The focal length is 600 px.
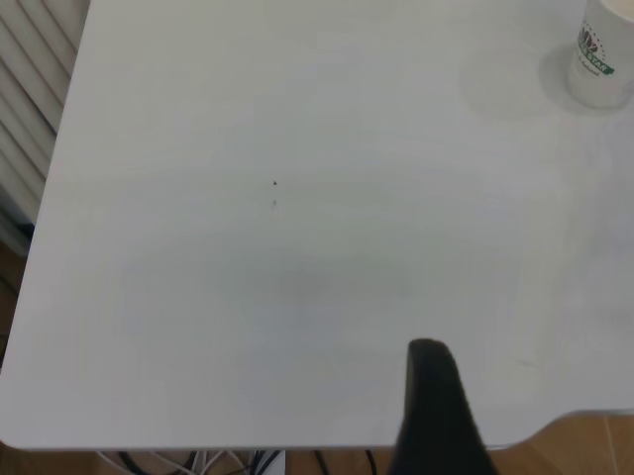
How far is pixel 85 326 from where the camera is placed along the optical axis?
0.505 meters

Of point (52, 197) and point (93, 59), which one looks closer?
point (52, 197)

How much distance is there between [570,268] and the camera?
0.502 meters

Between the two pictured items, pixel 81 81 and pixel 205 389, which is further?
pixel 81 81

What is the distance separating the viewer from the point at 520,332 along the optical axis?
1.572 feet

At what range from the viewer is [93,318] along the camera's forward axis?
50.8 centimetres

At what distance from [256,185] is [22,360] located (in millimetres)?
243

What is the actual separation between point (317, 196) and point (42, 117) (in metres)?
0.552

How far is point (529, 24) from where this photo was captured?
62.5 cm

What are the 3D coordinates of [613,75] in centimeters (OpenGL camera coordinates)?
(24.9, 14.5, -52.6)

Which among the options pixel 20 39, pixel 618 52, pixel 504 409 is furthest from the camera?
pixel 20 39

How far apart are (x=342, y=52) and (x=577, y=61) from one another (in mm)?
223

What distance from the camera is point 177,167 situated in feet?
1.876

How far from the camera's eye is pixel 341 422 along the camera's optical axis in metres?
0.456

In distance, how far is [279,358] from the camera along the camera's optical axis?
18.96 inches

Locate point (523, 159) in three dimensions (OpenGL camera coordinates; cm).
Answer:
(18.1, 7.7, -55.3)

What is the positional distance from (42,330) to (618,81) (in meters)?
0.533
